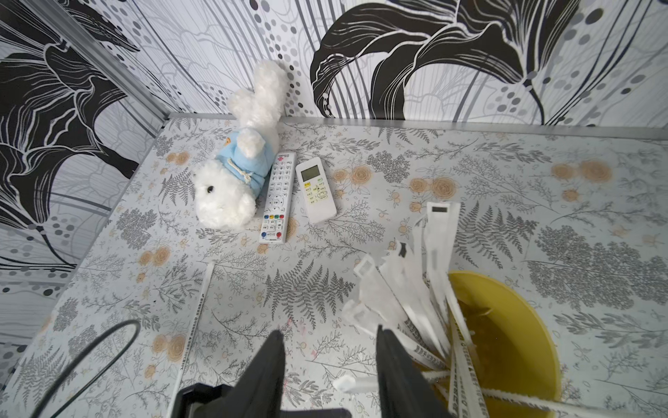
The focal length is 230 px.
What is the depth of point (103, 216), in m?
0.632
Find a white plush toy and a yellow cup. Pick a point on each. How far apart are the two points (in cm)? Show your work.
White plush toy: pixel (228, 180), depth ≈ 40.5 cm
Yellow cup: pixel (513, 343), depth ≈ 21.8 cm
Offset across the image ≈ 38.4 cm
Depth offset = 40.5 - 21.8 = 18.7 cm
Distance = √(offset across the image² + depth offset²) = √(38.4² + 18.7²) = 42.7 cm
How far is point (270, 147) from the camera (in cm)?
45.4
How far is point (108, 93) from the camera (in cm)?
60.6
